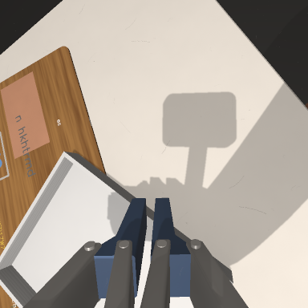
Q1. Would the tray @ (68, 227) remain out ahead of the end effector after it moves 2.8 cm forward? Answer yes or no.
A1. yes

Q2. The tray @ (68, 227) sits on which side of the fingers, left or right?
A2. left

